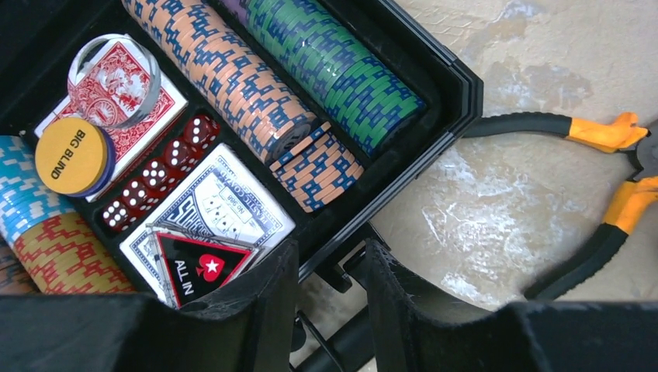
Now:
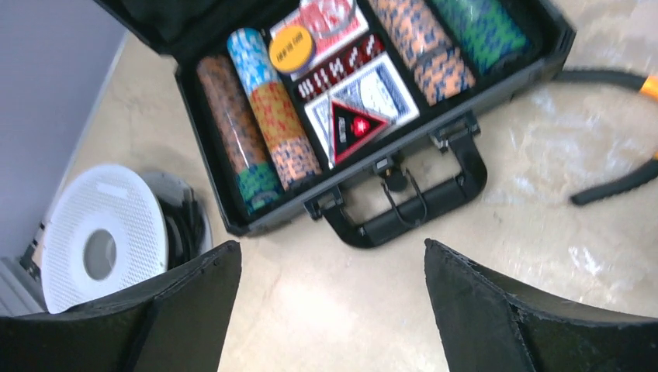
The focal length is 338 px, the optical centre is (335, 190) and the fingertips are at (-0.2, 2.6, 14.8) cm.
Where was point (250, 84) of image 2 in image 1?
[8, 234]
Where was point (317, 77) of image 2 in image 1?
[128, 191]
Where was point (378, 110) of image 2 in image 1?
[232, 233]
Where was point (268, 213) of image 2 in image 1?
out of view
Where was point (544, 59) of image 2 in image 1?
[450, 131]
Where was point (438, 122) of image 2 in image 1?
[324, 250]
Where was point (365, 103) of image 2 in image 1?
[210, 225]
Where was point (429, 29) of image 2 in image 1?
[274, 104]
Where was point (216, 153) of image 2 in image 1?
out of view
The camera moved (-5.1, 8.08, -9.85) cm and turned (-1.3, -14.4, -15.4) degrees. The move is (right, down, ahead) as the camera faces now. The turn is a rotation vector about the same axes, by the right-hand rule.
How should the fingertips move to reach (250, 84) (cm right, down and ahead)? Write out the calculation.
In image 1: (8, 234)
Lens distortion: small
Without the rotation = (8, 234) rotated by (1.3, 14.4, 15.4) degrees = (143, 156)
Disparity in x = 143 - 250 = -107 px
Pixels from centre = 143 - 335 = -192 px
Depth = (focal length * move right - pixels from centre * move ahead) / disparity = (338 * (-5.1) - (-192) * (-9.85)) / (-107) = (-1723.8 - 1891.2) / (-107) = -3615 / (-107) = 33.8 cm
Right of the camera = (x - centre x) * depth / focal length = (250 - 335) * 33.8 / 338 = -8.5 cm
Down from the camera = (y - centre y) * depth / focal length = (84 - 190) * 33.8 / 338 = -10.6 cm
From the fingertips = (right, down, depth) - fingertips = (-8.5, -10.6, 33.8) - (-0.2, 2.6, 14.8) = (-8.3, -13.2, 19.0) cm
Would the fingertips close on that exact spot? no
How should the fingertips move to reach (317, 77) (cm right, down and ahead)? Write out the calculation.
In image 1: (128, 191)
Lens distortion: small
Without the rotation = (128, 191) rotated by (1.3, 14.4, 15.4) degrees = (237, 145)
Disparity in x = 237 - 317 = -80 px
Pixels from centre = 237 - 335 = -98 px
Depth = (focal length * move right - pixels from centre * move ahead) / disparity = (338 * (-5.1) - (-98) * (-9.85)) / (-80) = (-1723.8 - 965.3) / (-80) = -2689.1 / (-80) = 33.6 cm
Right of the camera = (x - centre x) * depth / focal length = (317 - 335) * 33.6 / 338 = -1.8 cm
Down from the camera = (y - centre y) * depth / focal length = (77 - 190) * 33.6 / 338 = -11.2 cm
From the fingertips = (right, down, depth) - fingertips = (-1.8, -11.2, 33.6) - (-0.2, 2.6, 14.8) = (-1.6, -13.8, 18.8) cm
Would the fingertips close on that exact spot? no
